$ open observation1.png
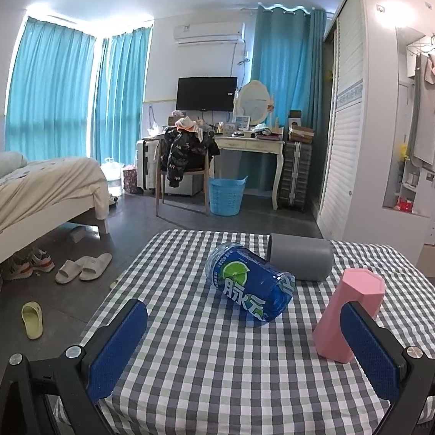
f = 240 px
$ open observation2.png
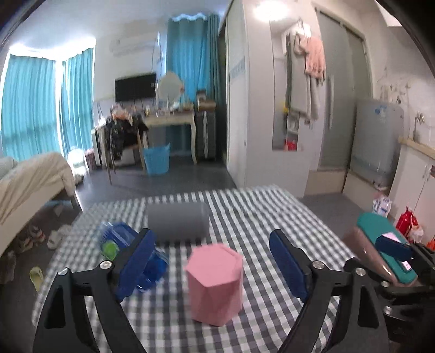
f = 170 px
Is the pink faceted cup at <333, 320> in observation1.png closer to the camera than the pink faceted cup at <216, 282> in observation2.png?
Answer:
No
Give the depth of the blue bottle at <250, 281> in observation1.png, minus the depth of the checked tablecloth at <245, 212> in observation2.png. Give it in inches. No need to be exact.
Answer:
-4 inches
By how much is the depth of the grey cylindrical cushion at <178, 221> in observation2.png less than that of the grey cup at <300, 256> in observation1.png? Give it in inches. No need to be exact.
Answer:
3 inches
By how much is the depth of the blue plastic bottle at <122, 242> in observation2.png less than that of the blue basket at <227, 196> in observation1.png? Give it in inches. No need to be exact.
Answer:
74 inches
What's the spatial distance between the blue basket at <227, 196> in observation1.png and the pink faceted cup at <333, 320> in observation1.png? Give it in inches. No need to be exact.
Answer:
75 inches
